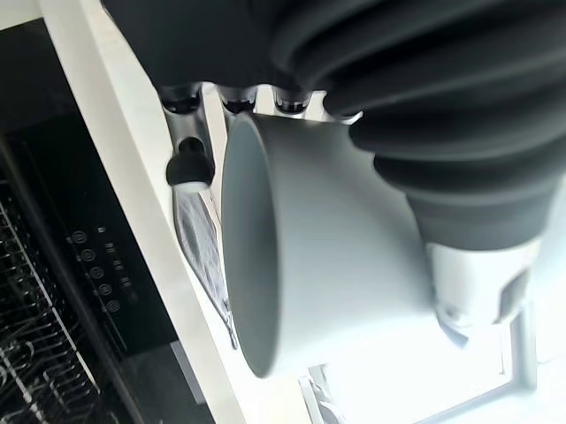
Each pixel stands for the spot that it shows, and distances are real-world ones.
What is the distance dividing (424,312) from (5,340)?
551 mm

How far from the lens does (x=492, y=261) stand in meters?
0.07

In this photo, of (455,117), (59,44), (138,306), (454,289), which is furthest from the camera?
(138,306)

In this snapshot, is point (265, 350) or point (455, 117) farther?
point (265, 350)

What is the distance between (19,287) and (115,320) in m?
0.14

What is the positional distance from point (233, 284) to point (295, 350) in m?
0.07

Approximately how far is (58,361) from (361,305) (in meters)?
0.52

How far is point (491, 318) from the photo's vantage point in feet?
0.26

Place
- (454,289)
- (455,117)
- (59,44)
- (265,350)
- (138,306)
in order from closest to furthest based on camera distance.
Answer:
(455,117)
(454,289)
(265,350)
(59,44)
(138,306)

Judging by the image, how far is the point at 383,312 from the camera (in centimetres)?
8.2

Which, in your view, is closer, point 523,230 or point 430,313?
point 523,230

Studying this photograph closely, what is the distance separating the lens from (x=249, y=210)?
0.480 ft

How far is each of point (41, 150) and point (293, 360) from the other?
400mm

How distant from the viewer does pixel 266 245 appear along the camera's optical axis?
143 millimetres

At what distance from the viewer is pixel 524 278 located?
7.2 centimetres

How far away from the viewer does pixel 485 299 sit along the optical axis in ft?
0.25

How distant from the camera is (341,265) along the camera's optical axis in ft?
0.26

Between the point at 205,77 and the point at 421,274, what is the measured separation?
0.281ft

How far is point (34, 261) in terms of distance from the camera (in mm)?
370

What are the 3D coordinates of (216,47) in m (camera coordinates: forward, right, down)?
(0.068, -0.018, -0.044)

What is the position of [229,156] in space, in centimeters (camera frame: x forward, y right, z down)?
(13.3, -2.8, -3.4)

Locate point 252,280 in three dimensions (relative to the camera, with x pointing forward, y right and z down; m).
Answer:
(0.141, -0.018, 0.027)

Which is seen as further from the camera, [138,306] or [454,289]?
[138,306]
